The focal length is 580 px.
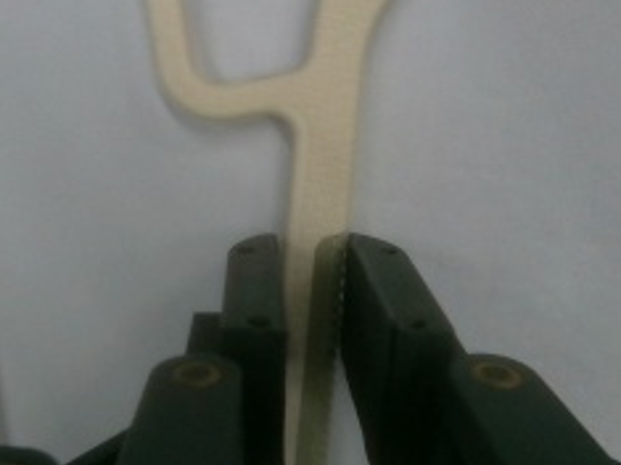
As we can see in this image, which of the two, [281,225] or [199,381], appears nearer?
[199,381]

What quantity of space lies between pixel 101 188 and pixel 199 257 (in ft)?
0.075

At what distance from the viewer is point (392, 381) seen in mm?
69

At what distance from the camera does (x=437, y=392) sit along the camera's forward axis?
6.9 cm

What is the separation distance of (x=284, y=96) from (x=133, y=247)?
0.132ft

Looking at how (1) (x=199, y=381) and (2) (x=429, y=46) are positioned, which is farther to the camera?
(2) (x=429, y=46)

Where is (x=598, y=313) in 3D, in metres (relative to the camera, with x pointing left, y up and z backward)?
(-0.054, -0.015, -0.113)

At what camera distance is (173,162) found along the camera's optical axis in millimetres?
106

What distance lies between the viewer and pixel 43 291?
108mm

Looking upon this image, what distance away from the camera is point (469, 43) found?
0.350 feet

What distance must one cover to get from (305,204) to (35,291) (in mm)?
58

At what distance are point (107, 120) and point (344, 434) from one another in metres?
0.071

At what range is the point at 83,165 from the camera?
0.106 m

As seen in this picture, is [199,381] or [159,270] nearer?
[199,381]

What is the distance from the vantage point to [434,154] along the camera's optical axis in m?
0.108

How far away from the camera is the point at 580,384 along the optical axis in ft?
0.376

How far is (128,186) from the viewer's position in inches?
4.20

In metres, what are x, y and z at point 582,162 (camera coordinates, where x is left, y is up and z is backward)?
(-0.049, 0.013, -0.110)

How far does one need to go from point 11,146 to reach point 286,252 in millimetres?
58

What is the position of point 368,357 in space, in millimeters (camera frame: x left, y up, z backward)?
(-7, -16, -76)

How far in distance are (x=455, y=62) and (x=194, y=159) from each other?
0.051 meters
